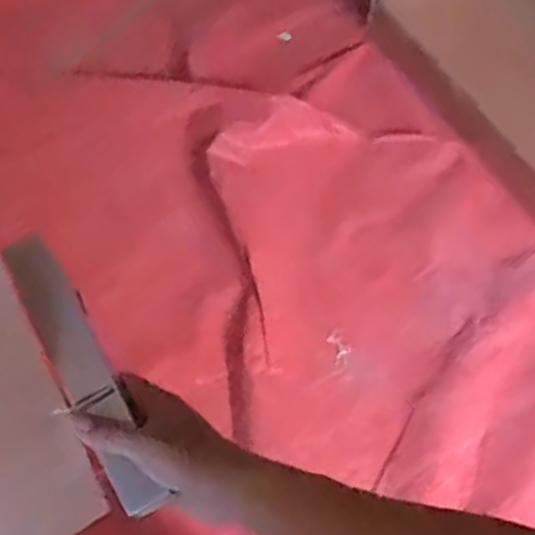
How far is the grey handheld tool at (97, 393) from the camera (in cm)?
53.1
